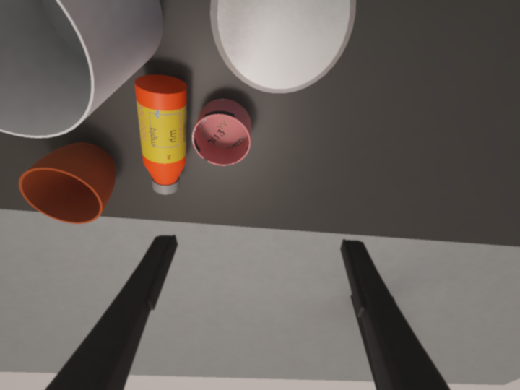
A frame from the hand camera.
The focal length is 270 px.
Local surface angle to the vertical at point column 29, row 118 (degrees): 0°
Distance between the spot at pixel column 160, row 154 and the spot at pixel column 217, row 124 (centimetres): 6.6 centimeters
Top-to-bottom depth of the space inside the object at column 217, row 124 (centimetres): 3.1 centimeters
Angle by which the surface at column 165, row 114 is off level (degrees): 22°
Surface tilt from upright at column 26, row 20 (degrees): 0°
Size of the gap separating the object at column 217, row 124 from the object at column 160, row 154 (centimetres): 0.9 centimeters
